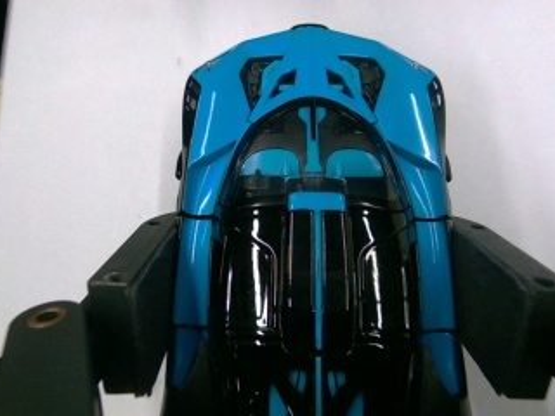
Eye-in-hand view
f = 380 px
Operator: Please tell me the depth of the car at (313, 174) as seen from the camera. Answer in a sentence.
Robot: The z-distance from the camera to the car at (313, 174) is 8.0 centimetres.
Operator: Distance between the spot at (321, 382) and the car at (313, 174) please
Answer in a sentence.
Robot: The 3D distance between the spot at (321, 382) and the car at (313, 174) comes to 4.0 centimetres.
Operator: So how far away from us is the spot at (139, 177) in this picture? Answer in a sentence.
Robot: In camera coordinates, the spot at (139, 177) has a depth of 12.1 centimetres.
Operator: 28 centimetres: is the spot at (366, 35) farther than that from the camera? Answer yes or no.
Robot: No.
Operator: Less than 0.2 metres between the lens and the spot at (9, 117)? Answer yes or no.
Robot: Yes.
